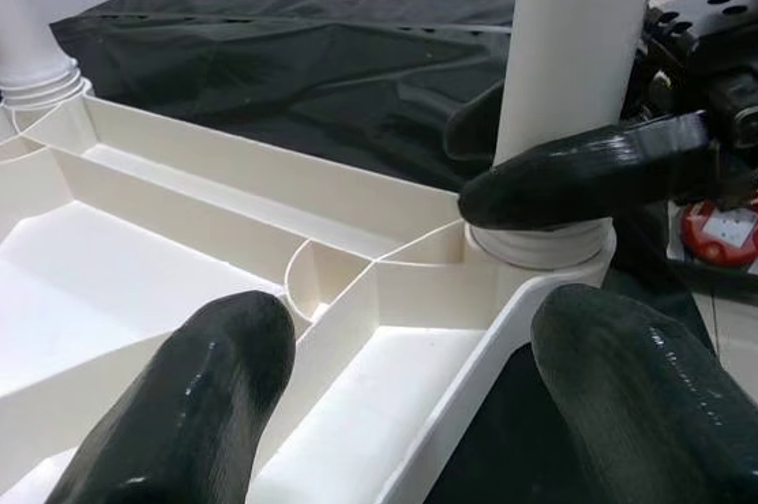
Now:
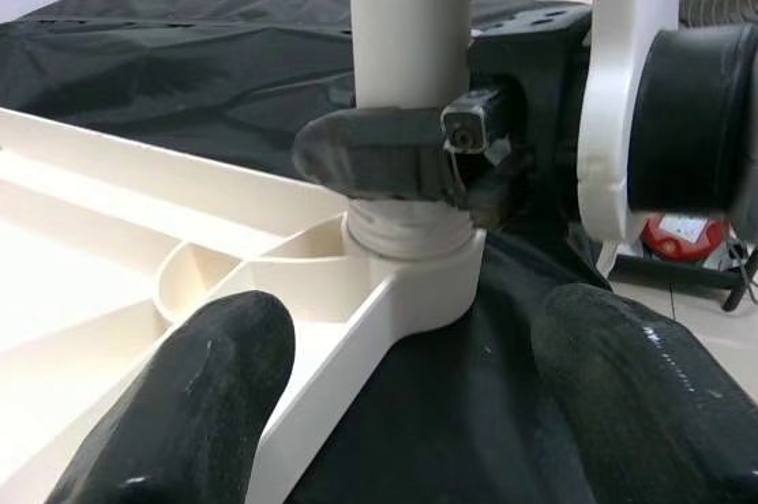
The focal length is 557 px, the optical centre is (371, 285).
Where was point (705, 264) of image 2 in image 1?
[750, 270]
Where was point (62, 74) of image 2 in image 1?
[131, 67]
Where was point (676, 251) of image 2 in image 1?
[720, 255]
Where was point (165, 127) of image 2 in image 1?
[233, 119]
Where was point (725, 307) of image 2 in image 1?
out of view
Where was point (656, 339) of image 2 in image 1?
on the gripper
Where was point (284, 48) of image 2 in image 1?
[348, 44]
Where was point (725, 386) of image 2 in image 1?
on the gripper
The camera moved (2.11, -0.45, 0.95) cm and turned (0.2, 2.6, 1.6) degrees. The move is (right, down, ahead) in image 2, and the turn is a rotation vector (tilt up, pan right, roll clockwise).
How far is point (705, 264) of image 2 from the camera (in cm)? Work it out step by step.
Same point in image 1: (750, 270)
Lens distortion: small
Without the rotation = (750, 270) rotated by (-0.2, -2.6, -1.6) degrees = (714, 262)
Parallax in x = 714 - 705 = 9 px, too small to triangulate
Depth ≈ 108.3 cm
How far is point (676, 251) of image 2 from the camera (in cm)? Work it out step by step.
Same point in image 1: (720, 255)
Lens distortion: small
Without the rotation = (720, 255) rotated by (-0.2, -2.6, -1.6) degrees = (685, 249)
Parallax in x = 685 - 676 = 9 px, too small to triangulate
Depth ≈ 108.1 cm
